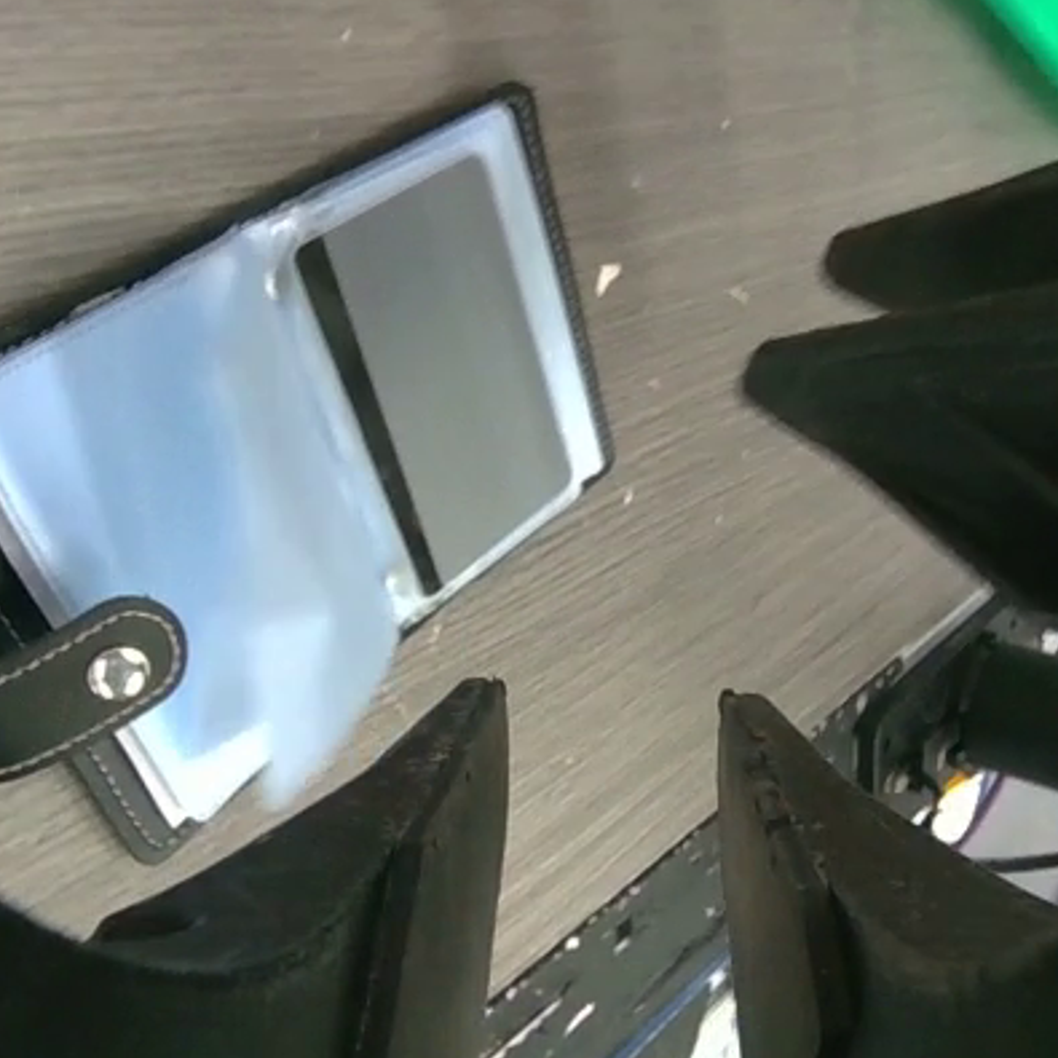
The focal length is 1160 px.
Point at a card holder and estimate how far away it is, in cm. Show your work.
Pixel: (229, 462)
Opposite edges: (152, 257), (371, 693)
Span in the image = sqrt((371 - 152)^2 + (693 - 257)^2) = 488 px
Actual span ≈ 10.2 cm
Distance = focal length * actual span / span in the image = 1160 * 10.2 / 488 = 24.2 cm
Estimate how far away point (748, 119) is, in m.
0.342
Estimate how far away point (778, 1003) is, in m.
0.085
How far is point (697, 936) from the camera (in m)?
0.415
